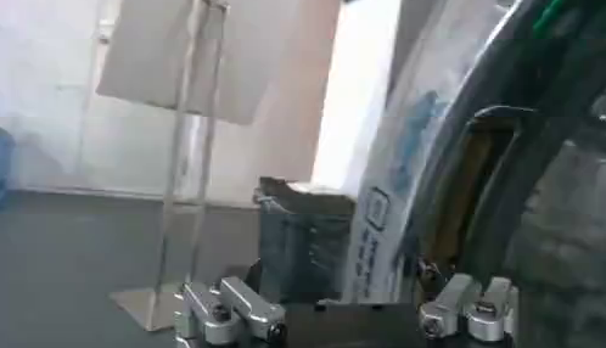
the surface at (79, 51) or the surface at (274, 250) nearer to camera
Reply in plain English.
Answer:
The surface at (274, 250) sits closer.
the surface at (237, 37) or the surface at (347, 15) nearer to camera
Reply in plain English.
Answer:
The surface at (237, 37) sits closer.
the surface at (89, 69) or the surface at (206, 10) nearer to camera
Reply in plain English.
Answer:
The surface at (206, 10) sits closer.
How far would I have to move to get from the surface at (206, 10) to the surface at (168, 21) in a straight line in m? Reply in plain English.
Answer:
It's about 0.13 m.
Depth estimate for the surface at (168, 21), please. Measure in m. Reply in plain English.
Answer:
Close to 1.21 m.
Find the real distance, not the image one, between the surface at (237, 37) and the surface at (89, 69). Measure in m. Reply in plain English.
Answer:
approx 2.06 m
